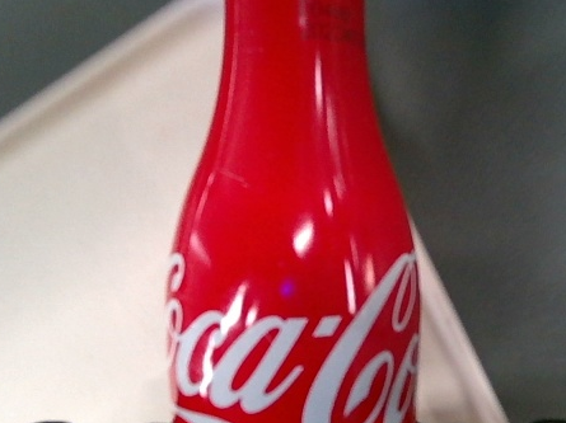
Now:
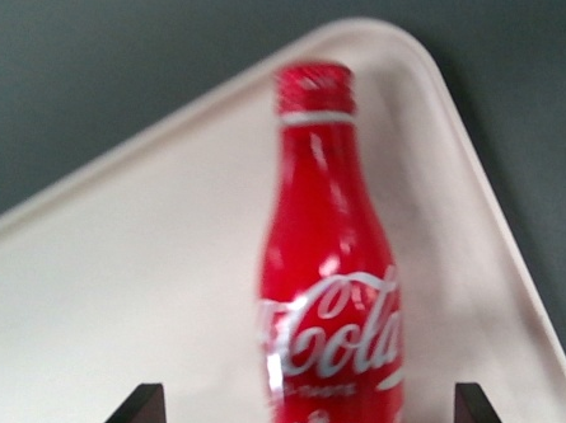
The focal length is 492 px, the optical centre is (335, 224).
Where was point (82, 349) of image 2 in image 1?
out of view
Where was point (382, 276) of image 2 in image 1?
moved
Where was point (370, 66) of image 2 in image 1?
hidden
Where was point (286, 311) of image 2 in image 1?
moved
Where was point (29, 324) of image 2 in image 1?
out of view
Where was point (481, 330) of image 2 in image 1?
hidden
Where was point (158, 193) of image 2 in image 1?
[31, 194]
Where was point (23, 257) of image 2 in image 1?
out of view
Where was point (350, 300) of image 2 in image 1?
moved
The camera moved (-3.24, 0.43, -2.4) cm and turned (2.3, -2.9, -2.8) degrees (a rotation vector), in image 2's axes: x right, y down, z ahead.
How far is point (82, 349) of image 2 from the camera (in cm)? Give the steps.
Same point in image 1: out of view, so can't triangulate
Estimated depth ≈ 25.7 cm
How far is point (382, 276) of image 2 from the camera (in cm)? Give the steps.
Same point in image 1: it moved, so can't triangulate
Estimated depth ≈ 17.0 cm
